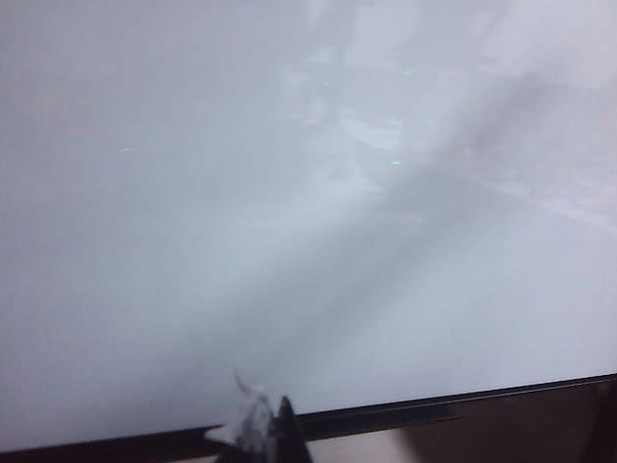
For this image, is the camera closer to point <190, 428> or not, when compared with point <273, 148>? Write 1 for yes and 0 for no.
0
What depth does the camera see point <55, 80> at? Use cm.
32.8
Tell me if point <213, 374> is beyond 100 cm from the camera. Write 1 for yes and 0 for no.
0
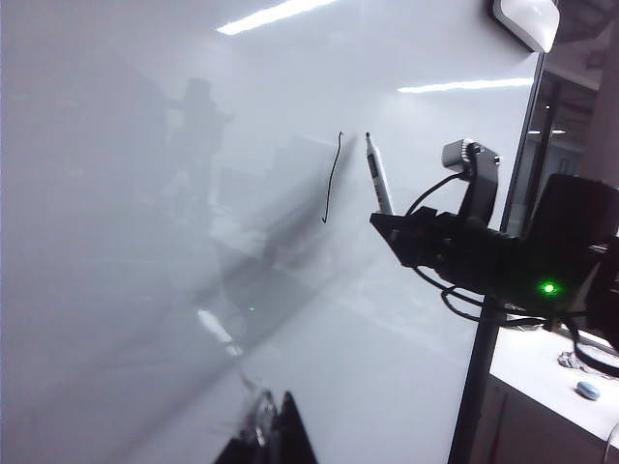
For this image, is the camera closer to point <31, 18> or not, when compared with point <418, 363>? Write 1 for yes and 0 for no.
1
What depth does the camera see point <395, 290> at? Use cm.
58.5
Tell me if point <553, 423> is beyond 180 cm from the camera. Write 1 for yes and 0 for no.
0
